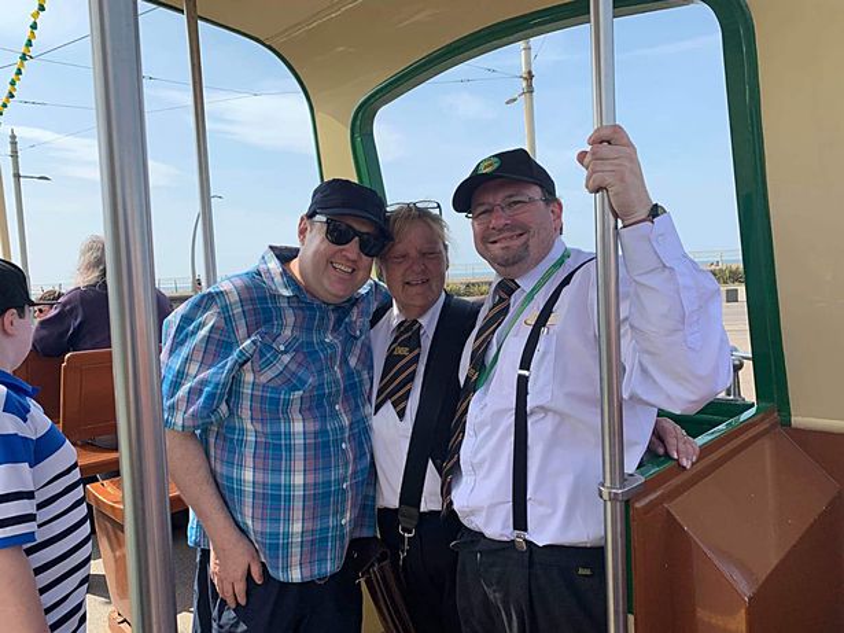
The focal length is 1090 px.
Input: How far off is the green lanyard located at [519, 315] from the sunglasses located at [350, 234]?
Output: approx. 332 mm
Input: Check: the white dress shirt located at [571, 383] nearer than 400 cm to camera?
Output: yes
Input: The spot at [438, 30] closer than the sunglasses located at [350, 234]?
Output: no
